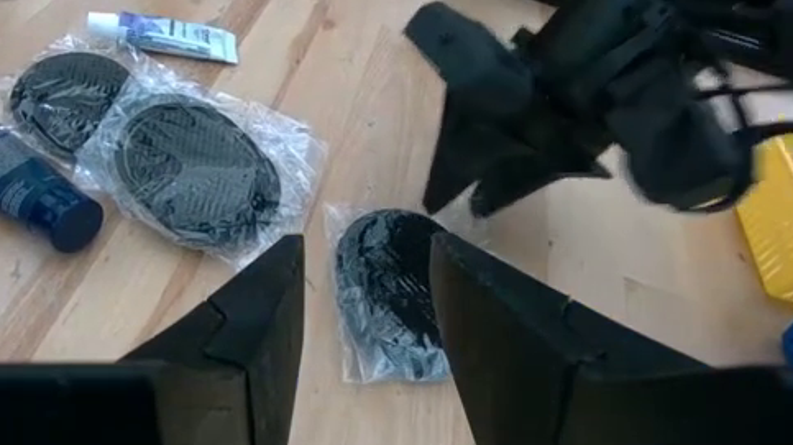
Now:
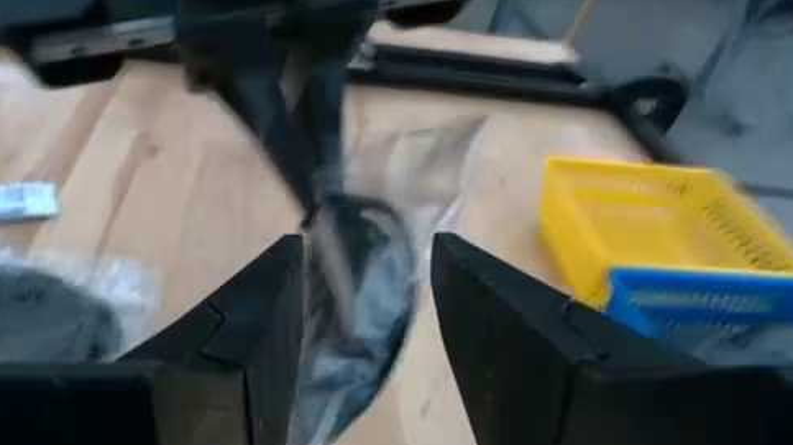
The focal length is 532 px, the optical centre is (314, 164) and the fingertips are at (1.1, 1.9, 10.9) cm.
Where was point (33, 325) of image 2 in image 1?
[209, 158]
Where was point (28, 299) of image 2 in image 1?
[207, 133]
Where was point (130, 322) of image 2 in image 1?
[293, 181]
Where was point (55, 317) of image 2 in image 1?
[228, 156]
